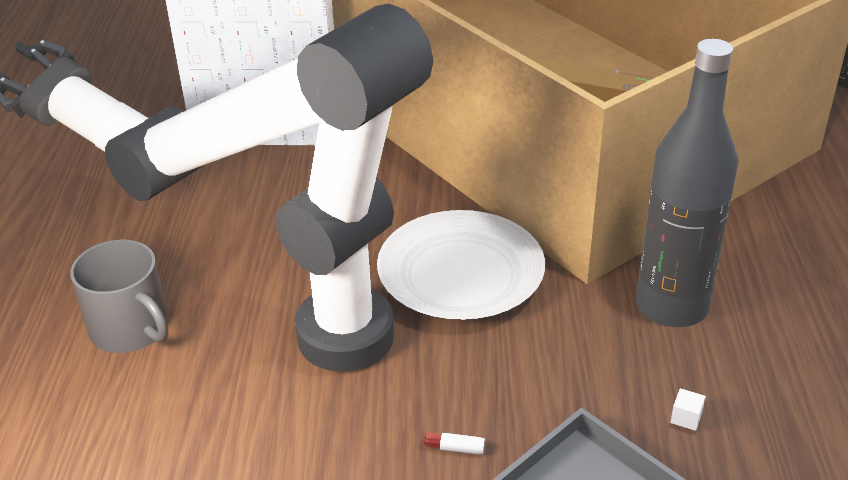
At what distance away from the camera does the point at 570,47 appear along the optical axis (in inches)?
61.06

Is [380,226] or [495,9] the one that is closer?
[380,226]

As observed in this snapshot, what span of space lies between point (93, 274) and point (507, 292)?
16.84 inches

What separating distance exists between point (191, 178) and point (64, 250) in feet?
0.59

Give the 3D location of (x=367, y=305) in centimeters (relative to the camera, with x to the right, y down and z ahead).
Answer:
(-5.5, 6.4, 106.0)

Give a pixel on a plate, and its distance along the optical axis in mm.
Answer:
(461, 264), 1187 mm

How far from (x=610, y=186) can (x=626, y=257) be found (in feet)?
0.40

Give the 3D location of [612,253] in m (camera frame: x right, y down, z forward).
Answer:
(0.202, 0.014, 1.164)

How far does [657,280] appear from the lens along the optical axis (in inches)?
42.67

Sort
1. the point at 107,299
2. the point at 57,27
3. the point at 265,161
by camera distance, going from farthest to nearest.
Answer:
1. the point at 57,27
2. the point at 265,161
3. the point at 107,299

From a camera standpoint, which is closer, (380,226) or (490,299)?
(380,226)

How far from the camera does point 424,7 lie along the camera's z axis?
1199 millimetres

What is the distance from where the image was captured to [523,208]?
120.3 cm

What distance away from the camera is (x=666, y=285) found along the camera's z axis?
108.0 centimetres

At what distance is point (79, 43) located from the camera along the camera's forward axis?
159.6 centimetres

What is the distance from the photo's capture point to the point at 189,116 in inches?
41.90

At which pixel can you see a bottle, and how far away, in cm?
[689, 199], 100.8 cm

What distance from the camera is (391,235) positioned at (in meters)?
1.20

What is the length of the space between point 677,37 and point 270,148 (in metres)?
0.56
